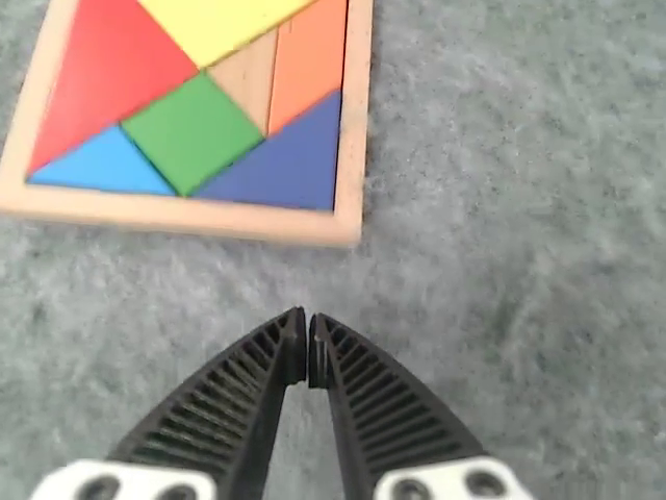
Estimate the distance between the camera and the dark blue triangle at (292,156).
16.7 centimetres.
Please tell me the depth of the spot at pixel (522,354) as seen from the camera.
16.1 centimetres.
In this picture, how far from the camera is the spot at pixel (333,28)?
18.4 centimetres.
Depth of the spot at pixel (19,104) from the viewer?
16.6 centimetres.
Which one's nearer, the spot at pixel (386,397) or the spot at pixel (656,177)?
The spot at pixel (386,397).
The spot at pixel (142,109) is how far from the camera?
16.7 centimetres.
